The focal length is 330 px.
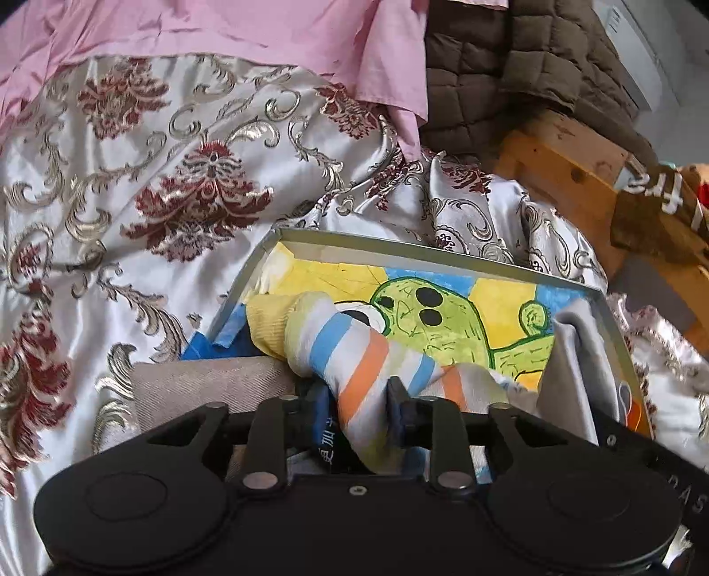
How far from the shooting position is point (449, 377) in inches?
5.86

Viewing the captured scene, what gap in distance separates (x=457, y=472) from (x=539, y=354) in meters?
0.248

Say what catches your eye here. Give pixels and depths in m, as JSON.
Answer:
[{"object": "shallow grey-rimmed box", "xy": [399, 250], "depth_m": 0.304}, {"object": "beige cloth", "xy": [203, 380], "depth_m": 0.163}, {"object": "striped sock", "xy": [354, 355], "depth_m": 0.144}, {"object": "brown quilted jacket", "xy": [523, 66], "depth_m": 0.384}, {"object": "yellow cloth", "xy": [267, 320], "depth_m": 0.186}, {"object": "satin bedspread", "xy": [133, 185], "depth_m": 0.278}]

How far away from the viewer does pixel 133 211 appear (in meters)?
0.261

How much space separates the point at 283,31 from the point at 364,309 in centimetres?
69.8

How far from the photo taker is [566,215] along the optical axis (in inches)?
17.14

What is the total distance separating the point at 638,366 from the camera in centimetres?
23.9

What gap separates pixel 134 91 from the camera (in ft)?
1.022

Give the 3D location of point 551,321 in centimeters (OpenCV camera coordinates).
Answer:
(19.0, 1.5, 28.8)

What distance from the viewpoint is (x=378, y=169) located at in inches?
18.28

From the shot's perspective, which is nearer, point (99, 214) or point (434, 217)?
point (99, 214)

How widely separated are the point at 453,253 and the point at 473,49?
49.1 cm

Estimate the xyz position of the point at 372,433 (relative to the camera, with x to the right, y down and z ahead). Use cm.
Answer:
(0.6, 5.2, 12.8)

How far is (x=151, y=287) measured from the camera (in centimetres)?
26.1

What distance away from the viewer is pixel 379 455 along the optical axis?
0.417 ft

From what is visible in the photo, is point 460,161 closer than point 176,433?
No

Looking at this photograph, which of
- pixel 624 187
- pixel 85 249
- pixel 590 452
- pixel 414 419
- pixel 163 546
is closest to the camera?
pixel 163 546

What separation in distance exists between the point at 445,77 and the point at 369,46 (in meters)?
0.151
